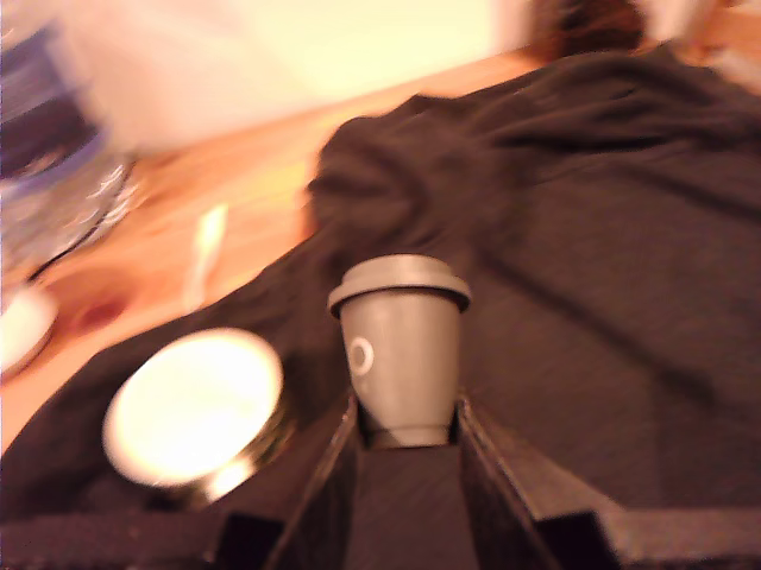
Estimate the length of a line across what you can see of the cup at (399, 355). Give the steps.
Actual size ≈ 4.2 cm
Edge pixels: (399, 255), (399, 447)
Size in pixels = 447 − 255 = 192 px
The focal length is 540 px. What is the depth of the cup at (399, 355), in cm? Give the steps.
Distance = focal length × actual size / size in pixels = 540 × 4.2 / 192 = 11.8 cm
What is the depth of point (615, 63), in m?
0.511
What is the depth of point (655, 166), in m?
0.474
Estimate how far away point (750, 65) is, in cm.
60.8
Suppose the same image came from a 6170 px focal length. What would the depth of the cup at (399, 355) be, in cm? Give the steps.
Distance = focal length × actual size / size in pixels = 6170 × 4.2 / 192 = 135.0 cm
